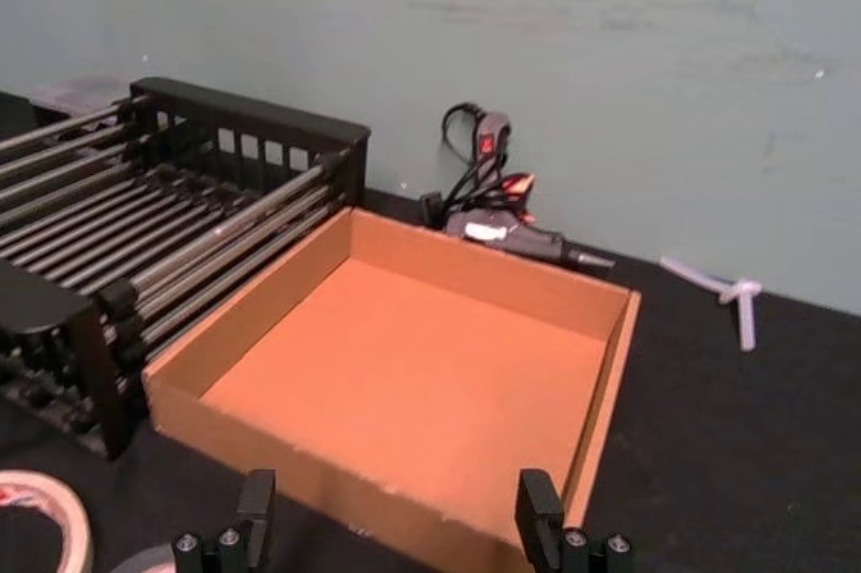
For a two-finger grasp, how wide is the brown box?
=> 20.2 centimetres
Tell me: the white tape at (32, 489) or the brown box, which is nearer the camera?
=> The white tape
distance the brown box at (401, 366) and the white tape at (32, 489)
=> 19.2 centimetres
